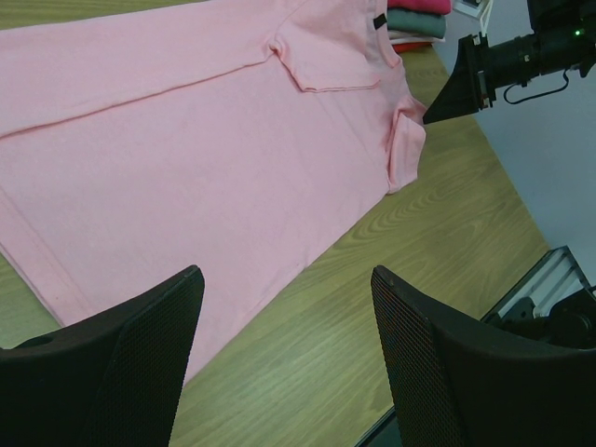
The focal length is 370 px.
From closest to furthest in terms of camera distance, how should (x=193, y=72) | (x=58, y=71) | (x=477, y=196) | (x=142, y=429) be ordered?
(x=142, y=429), (x=58, y=71), (x=193, y=72), (x=477, y=196)

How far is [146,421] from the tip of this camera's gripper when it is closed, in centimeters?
7.1

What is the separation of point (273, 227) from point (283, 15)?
0.333m

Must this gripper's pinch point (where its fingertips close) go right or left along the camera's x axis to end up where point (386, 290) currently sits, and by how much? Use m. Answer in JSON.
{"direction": "right", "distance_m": 0.036}

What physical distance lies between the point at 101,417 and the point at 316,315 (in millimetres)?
325

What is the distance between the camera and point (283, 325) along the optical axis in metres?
0.368

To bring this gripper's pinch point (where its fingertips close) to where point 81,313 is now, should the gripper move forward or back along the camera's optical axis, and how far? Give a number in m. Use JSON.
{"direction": "forward", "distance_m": 0.134}

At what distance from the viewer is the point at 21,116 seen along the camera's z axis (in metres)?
0.311

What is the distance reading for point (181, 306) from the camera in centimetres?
12.3

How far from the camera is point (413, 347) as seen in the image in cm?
9.6

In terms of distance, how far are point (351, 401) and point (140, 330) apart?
33.6 cm

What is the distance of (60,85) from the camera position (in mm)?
338

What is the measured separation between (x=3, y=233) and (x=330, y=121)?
38.4cm

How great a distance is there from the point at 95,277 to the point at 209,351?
0.376 ft

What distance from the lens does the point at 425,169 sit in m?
0.585

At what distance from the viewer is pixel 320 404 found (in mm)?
358

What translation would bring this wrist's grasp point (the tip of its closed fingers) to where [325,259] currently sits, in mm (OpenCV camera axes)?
(35, 18, 274)

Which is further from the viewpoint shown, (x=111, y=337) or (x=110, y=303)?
(x=110, y=303)

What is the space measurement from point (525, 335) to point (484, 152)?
36.9 cm

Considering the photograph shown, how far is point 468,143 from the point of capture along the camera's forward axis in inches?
27.03

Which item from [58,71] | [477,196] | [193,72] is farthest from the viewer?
[477,196]

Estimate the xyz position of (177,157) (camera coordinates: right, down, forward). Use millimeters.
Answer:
(-125, -71, 371)

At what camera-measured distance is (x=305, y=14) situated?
1.751 ft

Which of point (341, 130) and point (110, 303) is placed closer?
point (110, 303)

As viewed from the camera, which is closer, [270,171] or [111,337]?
[111,337]

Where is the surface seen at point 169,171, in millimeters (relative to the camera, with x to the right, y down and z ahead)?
(-130, -56, 361)

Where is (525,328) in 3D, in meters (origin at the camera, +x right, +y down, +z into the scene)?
(0.312, 0.139, 0.500)
